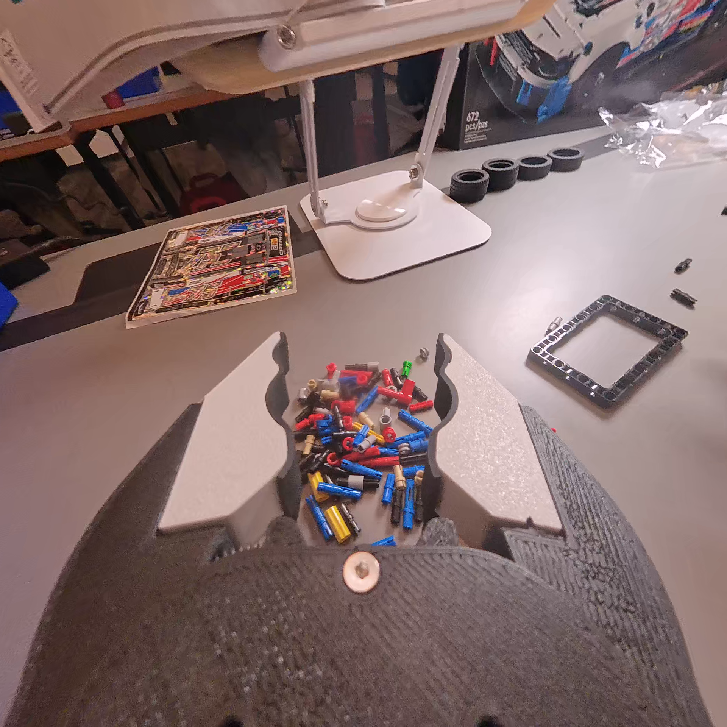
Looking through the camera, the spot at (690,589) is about 13 centimetres away.
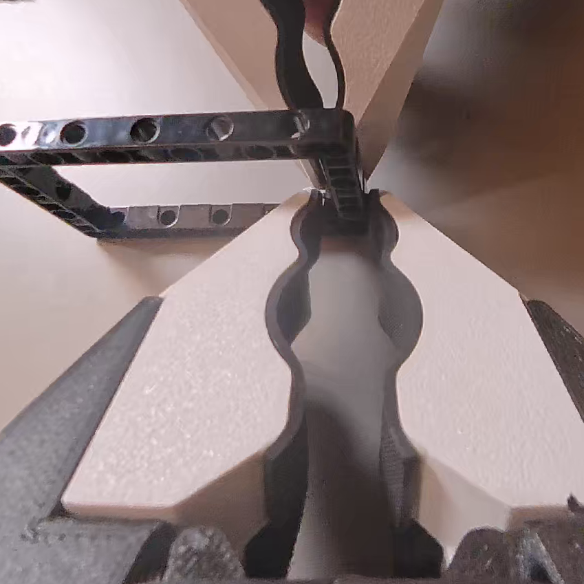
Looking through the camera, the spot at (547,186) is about 15 centimetres away.
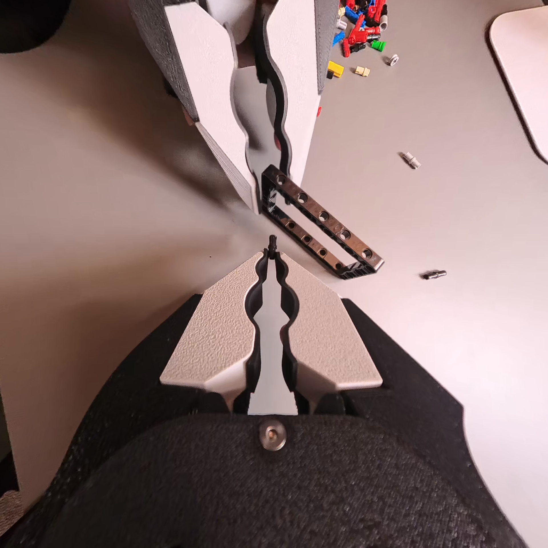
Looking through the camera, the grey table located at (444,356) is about 18 centimetres away.
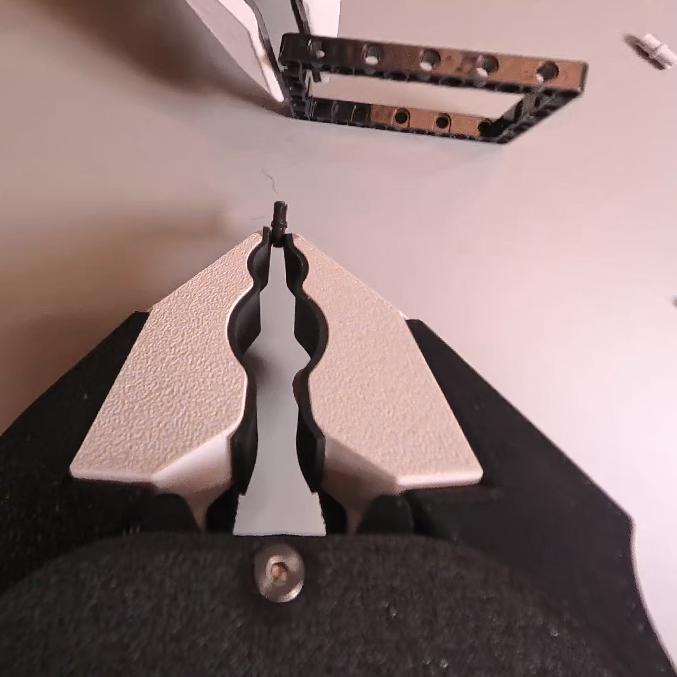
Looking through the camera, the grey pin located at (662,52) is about 17 centimetres away.
